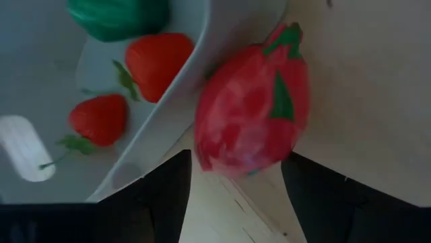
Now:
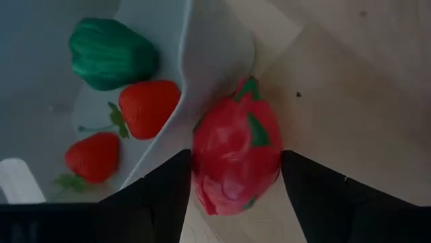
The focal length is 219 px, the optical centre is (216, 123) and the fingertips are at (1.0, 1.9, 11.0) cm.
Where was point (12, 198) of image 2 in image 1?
[16, 155]
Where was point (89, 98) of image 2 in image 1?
[90, 56]
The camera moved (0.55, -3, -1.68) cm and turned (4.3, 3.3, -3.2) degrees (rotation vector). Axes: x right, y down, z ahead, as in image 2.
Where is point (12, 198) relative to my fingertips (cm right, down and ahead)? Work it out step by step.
Match in image 1: (16, 155)
Lens distortion: small
Corrected for the turn = (16, 155) rotated by (-4.3, -3.3, 3.2) degrees = (-13, 162)
Parallax in y = 162 - 198 = -36 px
Pixels from centre = 162 - 123 = 39 px
Depth = (focal length × move down - pixels from centre × move ahead) / parallax = (219 × (-3) - 39 × (-1.68)) / (-36) = (-657 - (-65.52)) / (-36) = -591.48 / (-36) = 16.4 cm
Right of the camera ≈ -15.5 cm
Down from the camera ≈ 5.6 cm
From the fingertips = (right, down, depth) - fingertips = (-15.5, 5.6, 16.4) - (1.0, 1.9, 11.0) = (-16.5, 3.7, 5.4) cm
Would the fingertips close on that exact spot? no
